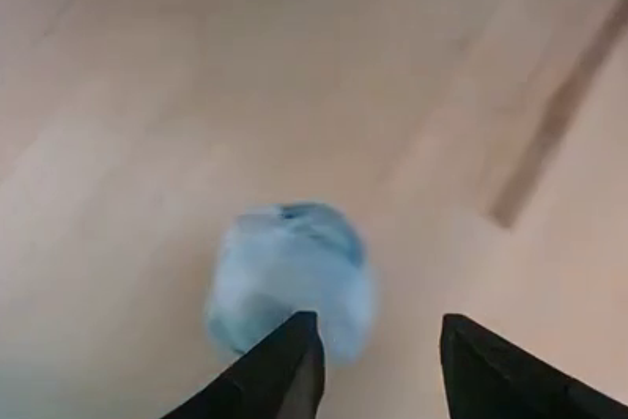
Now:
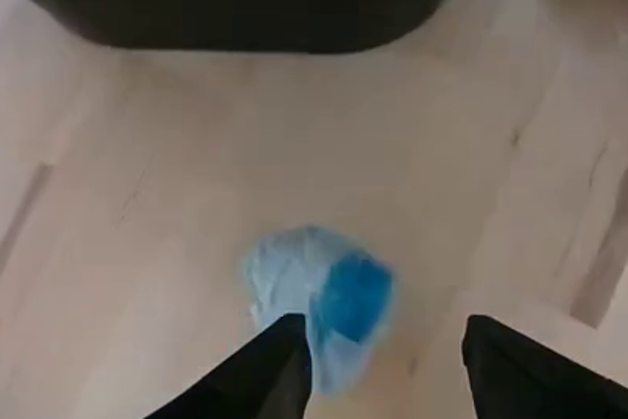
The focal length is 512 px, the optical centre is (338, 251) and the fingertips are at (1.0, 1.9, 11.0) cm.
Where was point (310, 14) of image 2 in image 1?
out of view
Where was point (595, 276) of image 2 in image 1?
[513, 186]
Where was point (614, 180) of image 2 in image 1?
[541, 101]
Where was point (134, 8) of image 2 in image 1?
out of view
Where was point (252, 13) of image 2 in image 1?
out of view
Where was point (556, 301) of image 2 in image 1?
[477, 205]
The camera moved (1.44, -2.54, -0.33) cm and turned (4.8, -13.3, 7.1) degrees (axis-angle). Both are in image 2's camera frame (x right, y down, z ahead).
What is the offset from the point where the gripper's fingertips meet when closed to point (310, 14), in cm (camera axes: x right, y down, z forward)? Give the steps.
Same point in image 1: out of view, so can't triangulate
Depth by eye ~ 14.3 cm
Right of the camera = (x - centre x) * depth / focal length = (310 - 338) * 14.3 / 512 = -0.8 cm
Down from the camera = (y - centre y) * depth / focal length = (14 - 251) * 14.3 / 512 = -6.6 cm
From the fingertips = (right, down, depth) - fingertips = (-0.8, -6.6, 14.3) - (1.0, 1.9, 11.0) = (-1.8, -8.5, 3.3) cm
If I closed now, would that point be between the fingertips? no
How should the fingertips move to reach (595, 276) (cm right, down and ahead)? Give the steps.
Same point in image 1: (513, 186)
Lens distortion: small
Without the rotation = (513, 186) rotated by (-4.8, 13.3, -7.1) degrees = (649, 193)
Parallax in y = 193 - 276 = -83 px
Pixels from centre = 193 - 251 = -58 px
Depth = (focal length * move down - pixels from centre * move ahead) / parallax = (512 * (-2.54) - (-58) * (-0.33)) / (-83) = (-1300.48 - 19.14) / (-83) = -1319.62 / (-83) = 15.9 cm
Right of the camera = (x - centre x) * depth / focal length = (595 - 338) * 15.9 / 512 = 8.0 cm
Down from the camera = (y - centre y) * depth / focal length = (276 - 251) * 15.9 / 512 = 0.8 cm
From the fingertips = (right, down, depth) - fingertips = (8.0, 0.8, 15.9) - (1.0, 1.9, 11.0) = (7.0, -1.1, 4.9) cm
If I closed now, would that point be between the fingertips? no
